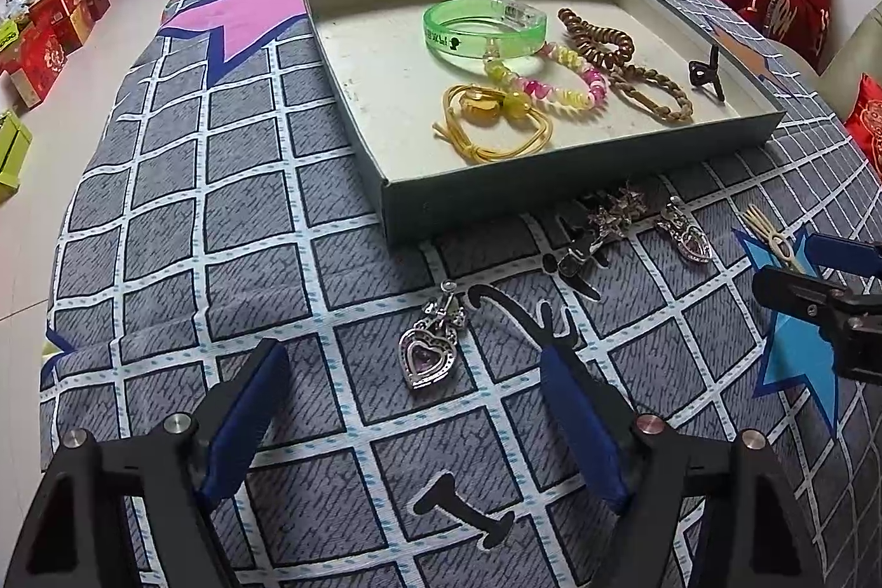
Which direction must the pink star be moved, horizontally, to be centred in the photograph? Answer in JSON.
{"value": "right"}

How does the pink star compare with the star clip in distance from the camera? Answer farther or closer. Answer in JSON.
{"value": "farther"}

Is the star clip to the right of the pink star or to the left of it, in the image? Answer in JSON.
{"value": "right"}

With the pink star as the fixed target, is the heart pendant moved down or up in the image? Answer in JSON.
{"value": "up"}

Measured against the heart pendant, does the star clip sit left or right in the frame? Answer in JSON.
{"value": "right"}

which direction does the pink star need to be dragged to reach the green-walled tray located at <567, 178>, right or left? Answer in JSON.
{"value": "right"}

